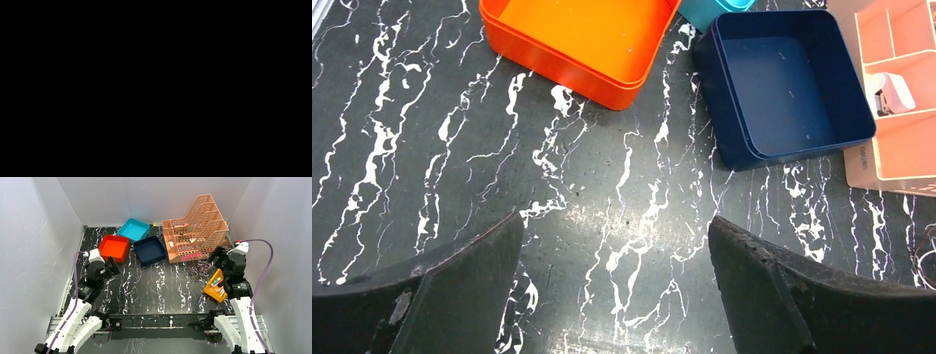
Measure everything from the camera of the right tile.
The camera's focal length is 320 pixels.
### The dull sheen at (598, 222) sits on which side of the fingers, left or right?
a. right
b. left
b. left

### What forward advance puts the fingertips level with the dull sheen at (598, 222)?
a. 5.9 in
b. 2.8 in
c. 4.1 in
c. 4.1 in

